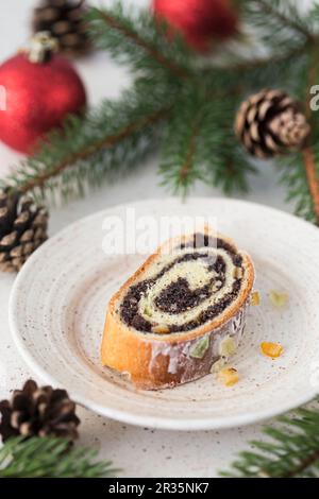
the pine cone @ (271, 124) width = 4.4 cm
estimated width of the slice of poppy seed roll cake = 6.7 cm
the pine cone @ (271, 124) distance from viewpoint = 73.8 cm
